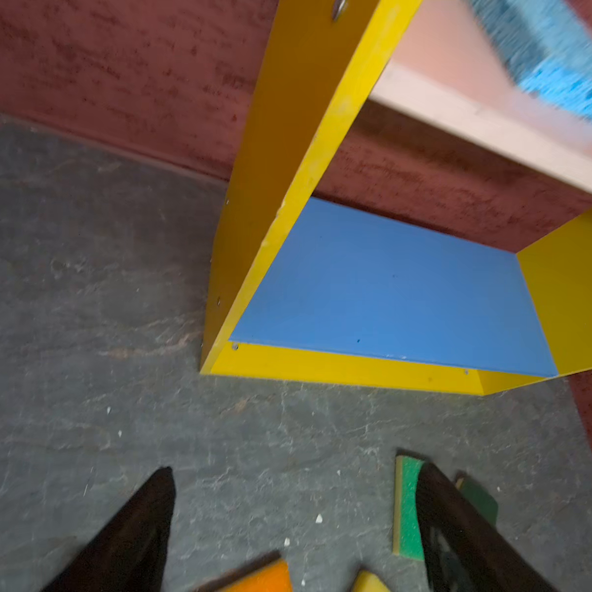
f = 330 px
(1) The light blue sponge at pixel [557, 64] never gets reached by a sideways scan starting at the image centre if the scan goes which way, left or right?
Solution: left
(2) If the camera image were accidentally flipped horizontally once, which side of the gripper would the light blue sponge be on, right or left?
Solution: left
